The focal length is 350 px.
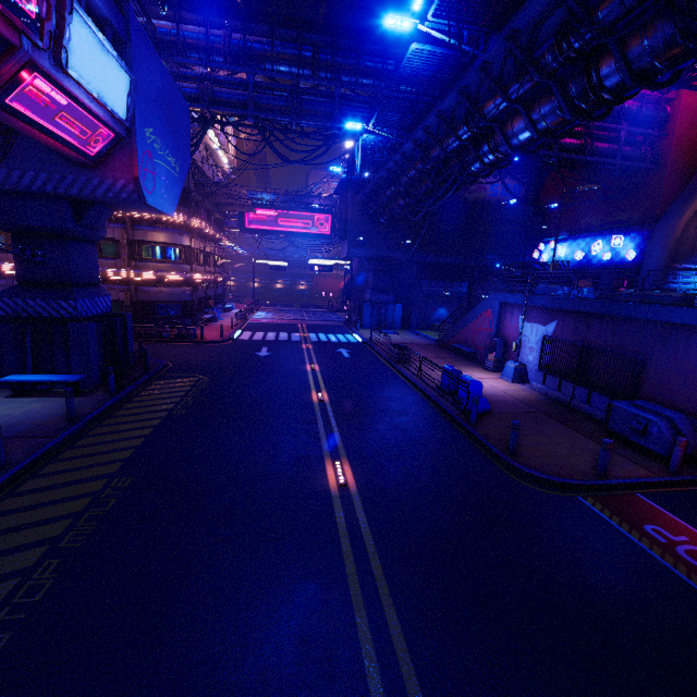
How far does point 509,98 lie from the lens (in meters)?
11.8

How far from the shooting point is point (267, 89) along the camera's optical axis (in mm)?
21062

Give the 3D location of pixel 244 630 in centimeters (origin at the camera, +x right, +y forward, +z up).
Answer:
(-153, 514, -415)

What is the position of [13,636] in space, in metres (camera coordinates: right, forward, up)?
(-4.68, 4.87, -4.02)

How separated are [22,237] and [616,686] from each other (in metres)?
20.5

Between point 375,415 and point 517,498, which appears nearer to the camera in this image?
point 517,498

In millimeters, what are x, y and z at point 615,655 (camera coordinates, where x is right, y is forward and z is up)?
(3896, 5078, -4467)

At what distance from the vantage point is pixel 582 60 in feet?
32.5

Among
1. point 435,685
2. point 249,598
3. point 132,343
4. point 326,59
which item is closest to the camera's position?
point 435,685

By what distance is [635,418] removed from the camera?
11.3 meters

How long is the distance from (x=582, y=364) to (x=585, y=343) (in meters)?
0.93

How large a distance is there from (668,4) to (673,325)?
8981mm

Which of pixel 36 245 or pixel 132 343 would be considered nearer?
pixel 36 245

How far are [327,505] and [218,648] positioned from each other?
349 centimetres

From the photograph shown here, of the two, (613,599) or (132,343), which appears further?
(132,343)

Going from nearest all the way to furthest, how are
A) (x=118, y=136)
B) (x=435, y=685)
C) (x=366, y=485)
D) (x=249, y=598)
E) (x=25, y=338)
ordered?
1. (x=435, y=685)
2. (x=249, y=598)
3. (x=366, y=485)
4. (x=118, y=136)
5. (x=25, y=338)

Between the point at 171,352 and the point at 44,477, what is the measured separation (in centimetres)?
1433

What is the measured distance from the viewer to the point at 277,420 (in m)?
12.6

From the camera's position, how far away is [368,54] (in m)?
21.5

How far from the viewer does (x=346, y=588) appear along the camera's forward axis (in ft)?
19.4

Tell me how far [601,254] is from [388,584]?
32.9 meters

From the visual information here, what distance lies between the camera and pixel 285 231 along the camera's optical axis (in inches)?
2040

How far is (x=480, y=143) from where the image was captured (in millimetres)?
14883
